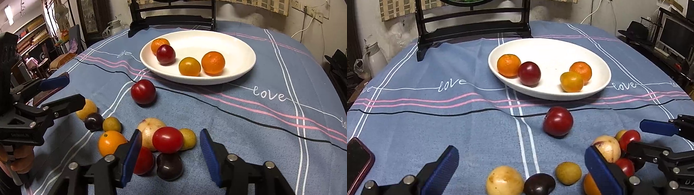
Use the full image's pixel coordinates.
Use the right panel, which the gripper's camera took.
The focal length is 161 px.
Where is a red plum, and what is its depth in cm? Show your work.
Location: (558, 121)
Endpoints: (552, 136), (564, 108)
Span in pixels = √((564 - 552)² + (136 - 108)²) = 30 px
Actual span ≈ 3.9 cm
Distance = focal length · actual span / span in pixels = 161 · 3.9 / 30 = 20.9 cm
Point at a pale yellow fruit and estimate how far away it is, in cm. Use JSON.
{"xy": [504, 184], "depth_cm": 12.7}
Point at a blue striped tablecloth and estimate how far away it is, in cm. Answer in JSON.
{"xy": [442, 123], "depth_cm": 21.3}
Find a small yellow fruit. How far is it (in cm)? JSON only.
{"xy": [568, 172], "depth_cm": 14.6}
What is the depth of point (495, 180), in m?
0.13
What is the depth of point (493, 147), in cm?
19.1
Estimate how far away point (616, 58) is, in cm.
40.6
